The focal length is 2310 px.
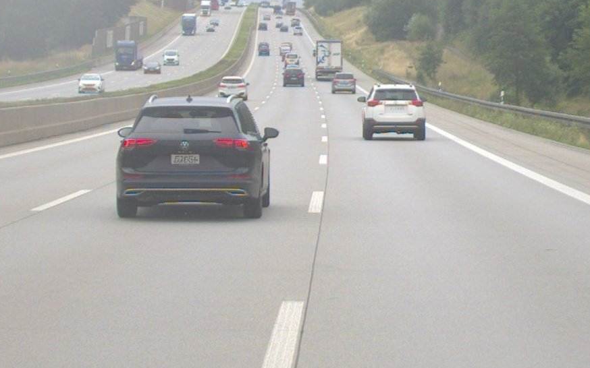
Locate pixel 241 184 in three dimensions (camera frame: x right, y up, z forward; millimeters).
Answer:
(-569, -5, 24472)

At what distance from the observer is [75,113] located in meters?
72.5

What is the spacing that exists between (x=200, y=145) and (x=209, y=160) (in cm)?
20

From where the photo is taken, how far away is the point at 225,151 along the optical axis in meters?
24.8

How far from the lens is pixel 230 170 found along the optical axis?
81.3 ft

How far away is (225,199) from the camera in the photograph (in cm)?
2484

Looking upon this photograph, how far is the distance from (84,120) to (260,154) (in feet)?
163

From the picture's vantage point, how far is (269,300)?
16791 millimetres

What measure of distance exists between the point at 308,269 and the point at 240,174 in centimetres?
539

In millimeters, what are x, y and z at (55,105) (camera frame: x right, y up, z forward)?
(-7027, 2298, 67901)

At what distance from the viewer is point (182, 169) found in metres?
24.7

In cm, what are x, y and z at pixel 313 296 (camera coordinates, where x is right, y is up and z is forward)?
(14, -83, 1713)

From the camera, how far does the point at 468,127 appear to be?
78.4m

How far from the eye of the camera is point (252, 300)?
55.1ft

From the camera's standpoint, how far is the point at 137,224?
25.9m
